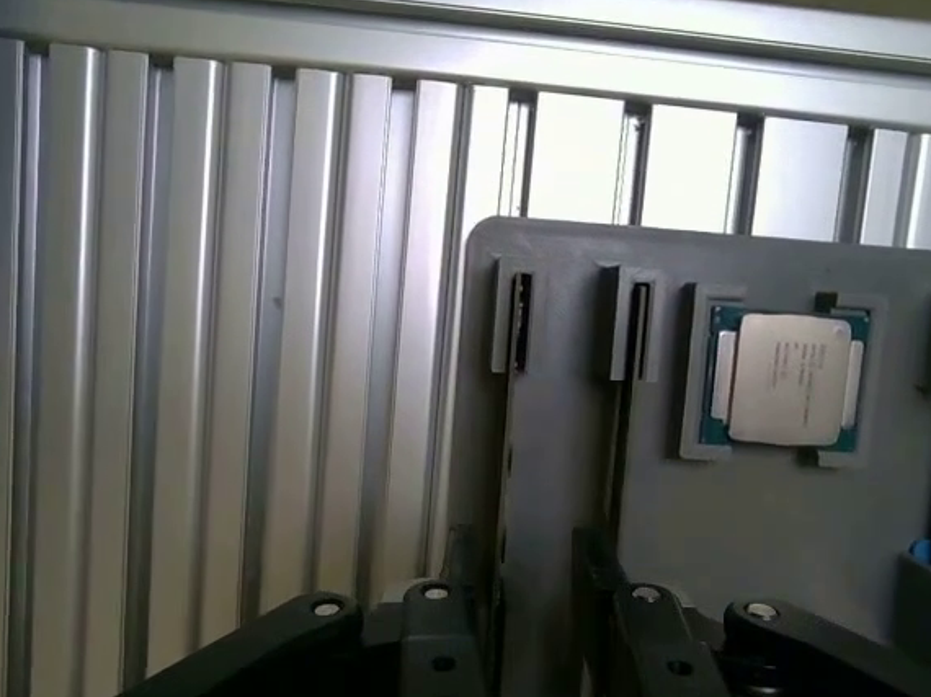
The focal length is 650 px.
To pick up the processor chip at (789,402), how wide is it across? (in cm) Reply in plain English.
To fit around the processor chip at (789,402), the fingers should spread 3.8 cm.

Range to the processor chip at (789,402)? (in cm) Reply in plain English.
The processor chip at (789,402) has a depth from the camera of 20.7 cm.

